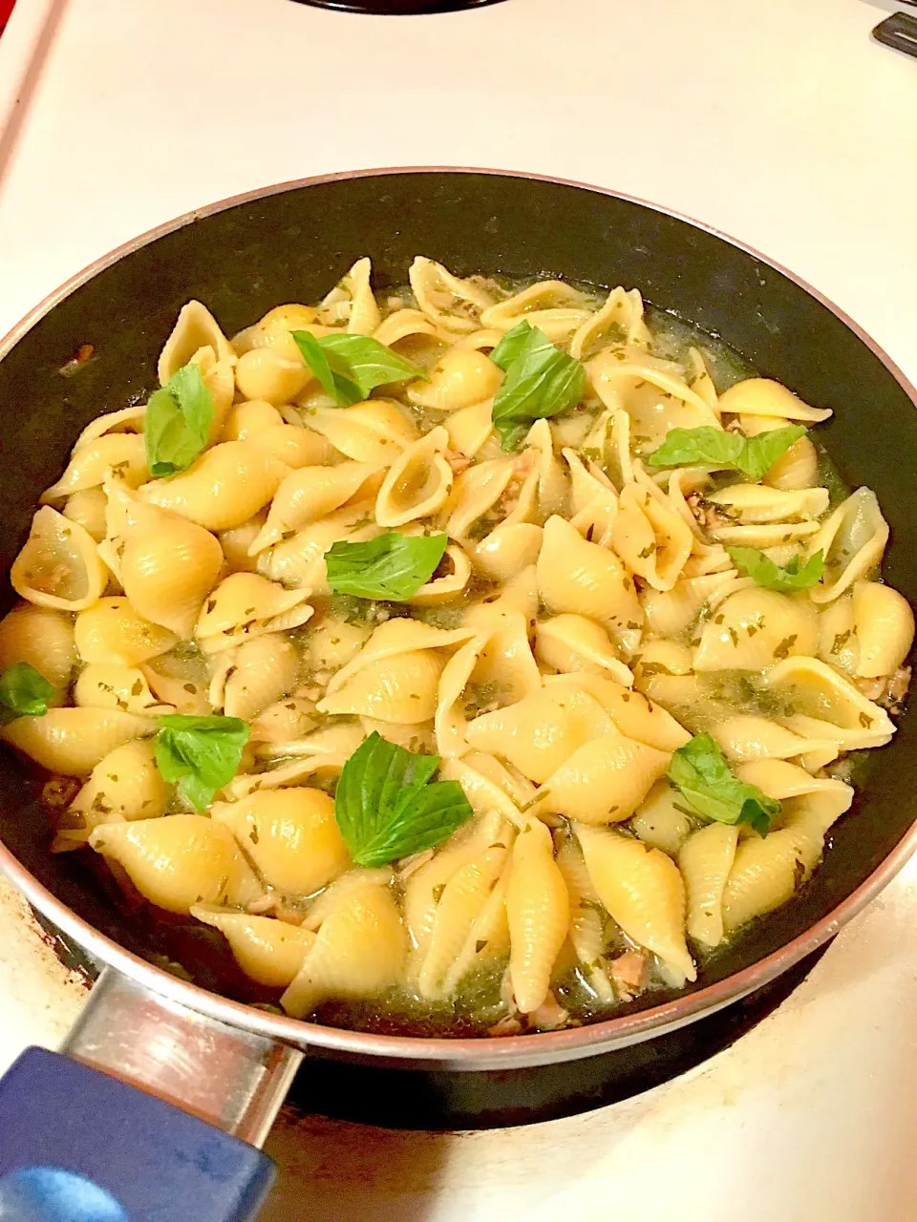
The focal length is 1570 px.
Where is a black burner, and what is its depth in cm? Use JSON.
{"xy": [512, 1085], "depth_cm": 36.0}
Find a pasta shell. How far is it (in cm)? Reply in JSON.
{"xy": [536, 916], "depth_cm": 34.6}
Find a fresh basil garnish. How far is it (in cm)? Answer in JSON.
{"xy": [725, 449], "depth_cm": 43.1}
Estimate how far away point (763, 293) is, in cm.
45.8
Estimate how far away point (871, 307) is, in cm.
52.2
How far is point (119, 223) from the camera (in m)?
0.532
